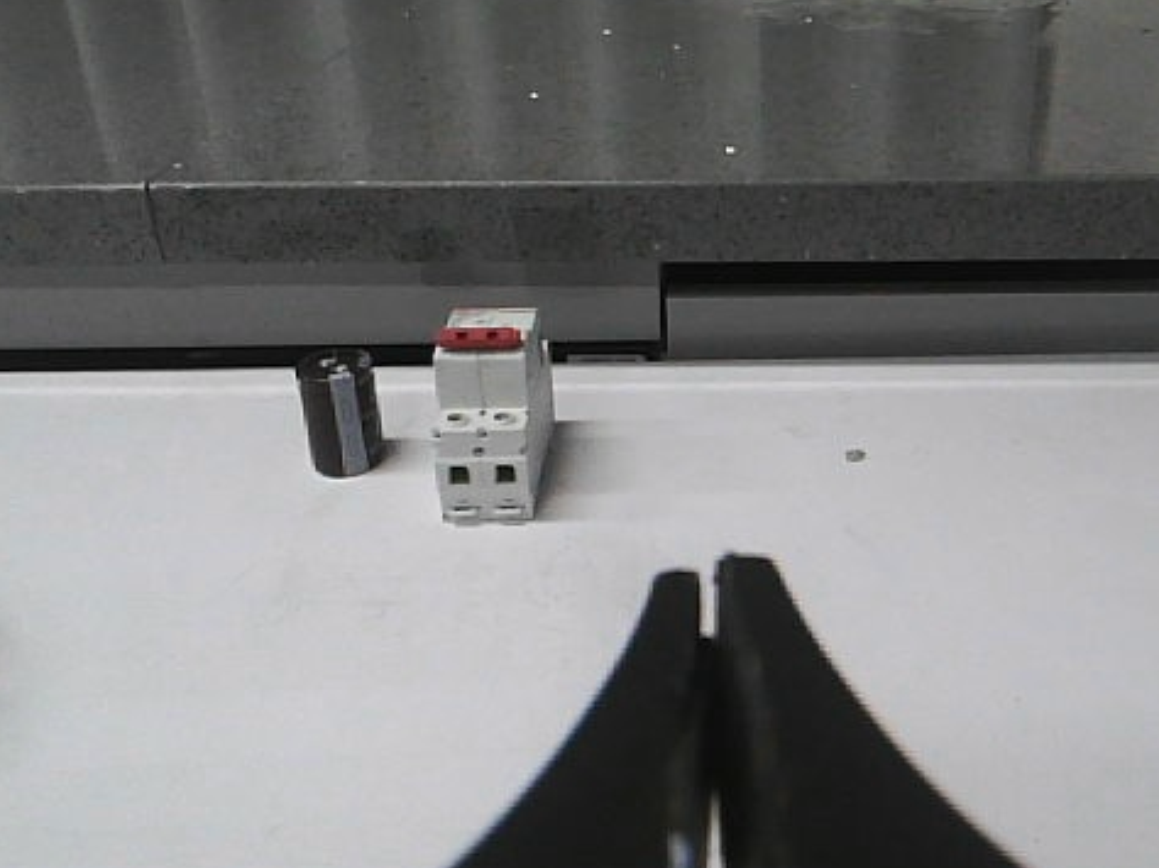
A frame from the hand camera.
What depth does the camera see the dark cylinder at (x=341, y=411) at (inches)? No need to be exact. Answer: It's 19 inches away.
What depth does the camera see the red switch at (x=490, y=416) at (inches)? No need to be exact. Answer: It's 18 inches away.
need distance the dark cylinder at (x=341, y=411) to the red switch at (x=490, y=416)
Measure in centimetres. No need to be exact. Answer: My estimate is 7 centimetres.
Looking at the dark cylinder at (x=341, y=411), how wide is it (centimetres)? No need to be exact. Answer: 3 centimetres wide.
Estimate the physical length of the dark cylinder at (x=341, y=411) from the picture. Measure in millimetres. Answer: Roughly 51 millimetres at its longest.
